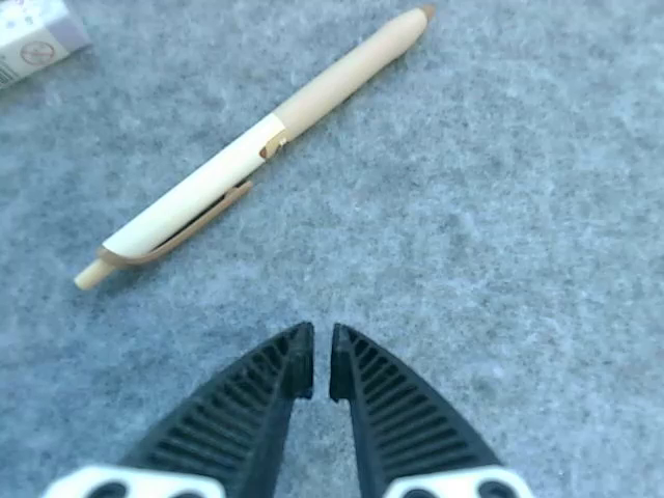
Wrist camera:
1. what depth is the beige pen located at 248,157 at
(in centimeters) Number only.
14.4
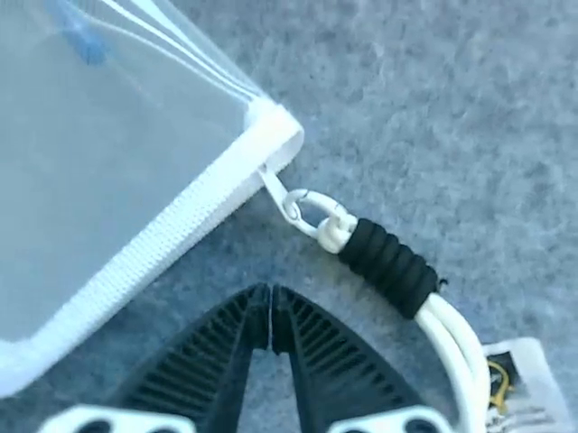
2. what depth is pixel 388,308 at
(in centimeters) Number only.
13.4
